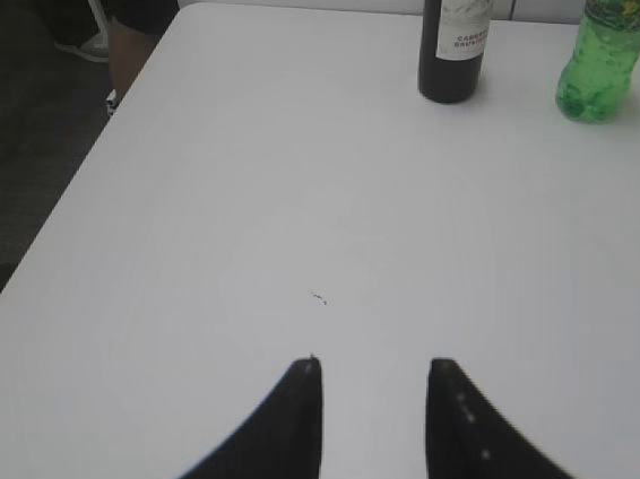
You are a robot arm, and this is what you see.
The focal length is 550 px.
Relative to the hand, does the wine bottle at <455, 50> fall on the left or right?
=> right
How far left/right, up/down and in/out from the fingertips is the green bottle at <602, 61> (m)? Number only. Positive means right and down and forward.
=> [+0.190, -0.060, +0.385]
How far in front of the end effector tip, along its axis, is the wine bottle at <455, 50> (m)? Number only.
=> 0.401
Which one, up or down in the camera frame, makes the tool point straight at the wine bottle at <455, 50>?
=> up
